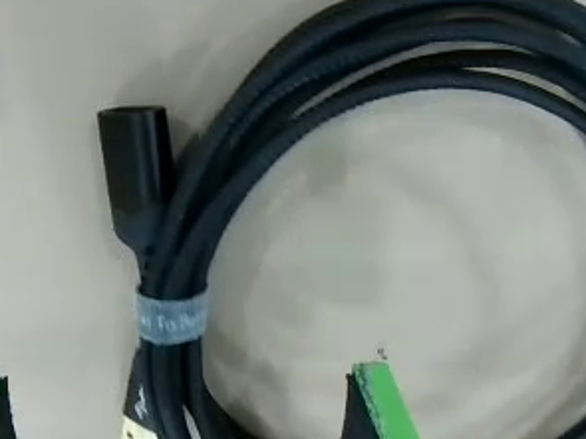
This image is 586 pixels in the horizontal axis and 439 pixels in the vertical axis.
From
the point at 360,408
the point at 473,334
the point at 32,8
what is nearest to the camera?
the point at 360,408

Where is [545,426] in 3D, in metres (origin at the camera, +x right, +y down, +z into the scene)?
(0.076, 0.060, 0.199)

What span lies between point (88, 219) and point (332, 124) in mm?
66

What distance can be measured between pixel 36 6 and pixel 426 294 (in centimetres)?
12.0

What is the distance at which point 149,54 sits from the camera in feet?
0.534

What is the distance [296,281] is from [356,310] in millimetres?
18

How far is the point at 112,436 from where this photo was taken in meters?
0.204

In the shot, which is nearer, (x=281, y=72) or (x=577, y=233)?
(x=281, y=72)

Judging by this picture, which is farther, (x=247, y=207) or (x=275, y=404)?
(x=275, y=404)

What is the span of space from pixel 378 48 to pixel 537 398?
11.1 cm

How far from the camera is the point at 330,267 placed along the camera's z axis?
182mm

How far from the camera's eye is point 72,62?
0.164m

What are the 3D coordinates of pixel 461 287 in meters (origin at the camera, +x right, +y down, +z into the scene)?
(0.044, 0.017, 0.183)

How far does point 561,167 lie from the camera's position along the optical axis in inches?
6.72

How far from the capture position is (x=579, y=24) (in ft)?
0.482

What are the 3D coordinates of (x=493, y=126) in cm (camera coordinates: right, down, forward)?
(4.8, -2.2, 16.7)

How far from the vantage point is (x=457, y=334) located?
0.188m

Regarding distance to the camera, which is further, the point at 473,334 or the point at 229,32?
the point at 473,334

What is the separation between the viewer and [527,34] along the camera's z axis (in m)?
0.146

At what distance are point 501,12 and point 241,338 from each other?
10.5cm

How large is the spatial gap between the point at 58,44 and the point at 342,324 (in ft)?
0.331

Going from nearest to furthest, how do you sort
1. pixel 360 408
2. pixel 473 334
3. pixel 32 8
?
pixel 360 408 < pixel 32 8 < pixel 473 334

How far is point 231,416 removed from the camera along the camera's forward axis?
0.200 meters
